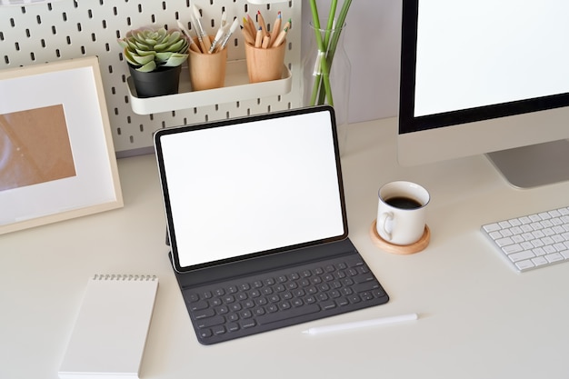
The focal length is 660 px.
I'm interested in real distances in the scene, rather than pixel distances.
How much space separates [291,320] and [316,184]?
0.73 feet

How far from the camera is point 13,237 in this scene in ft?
3.32

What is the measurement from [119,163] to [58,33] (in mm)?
259

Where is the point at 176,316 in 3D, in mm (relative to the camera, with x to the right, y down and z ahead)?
(-145, 171, 885)

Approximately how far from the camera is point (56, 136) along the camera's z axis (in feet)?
3.32

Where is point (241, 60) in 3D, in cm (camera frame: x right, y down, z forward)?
(-8, -23, 118)

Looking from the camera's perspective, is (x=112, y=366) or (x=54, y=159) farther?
(x=54, y=159)

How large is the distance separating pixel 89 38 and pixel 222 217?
38cm

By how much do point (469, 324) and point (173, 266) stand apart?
0.42 meters

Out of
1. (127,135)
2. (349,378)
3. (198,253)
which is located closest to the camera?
(349,378)

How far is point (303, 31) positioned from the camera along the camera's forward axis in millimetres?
1214

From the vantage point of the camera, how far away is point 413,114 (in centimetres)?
100

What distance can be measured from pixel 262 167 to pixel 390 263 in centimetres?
24

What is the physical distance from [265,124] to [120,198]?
282 mm

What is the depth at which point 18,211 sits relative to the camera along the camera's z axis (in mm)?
1013

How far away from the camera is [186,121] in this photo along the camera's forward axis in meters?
1.21

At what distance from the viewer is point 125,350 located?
0.81 meters

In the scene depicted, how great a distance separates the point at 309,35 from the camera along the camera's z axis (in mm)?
1223

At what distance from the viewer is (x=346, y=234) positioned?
1.01 meters

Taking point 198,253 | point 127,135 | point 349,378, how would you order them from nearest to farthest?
point 349,378
point 198,253
point 127,135

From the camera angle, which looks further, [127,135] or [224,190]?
[127,135]

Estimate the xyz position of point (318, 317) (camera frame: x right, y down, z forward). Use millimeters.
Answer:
(46, 171, 879)

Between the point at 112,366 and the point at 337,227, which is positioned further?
the point at 337,227
